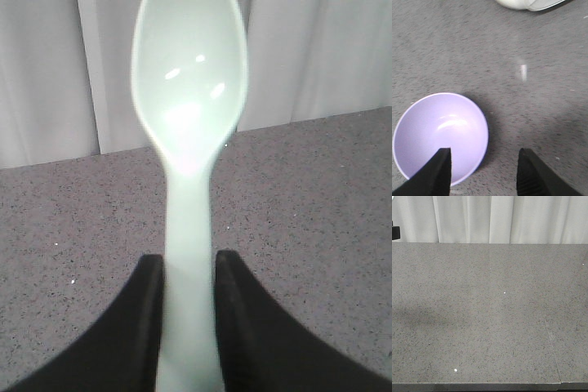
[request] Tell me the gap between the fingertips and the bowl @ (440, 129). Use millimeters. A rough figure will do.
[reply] 254
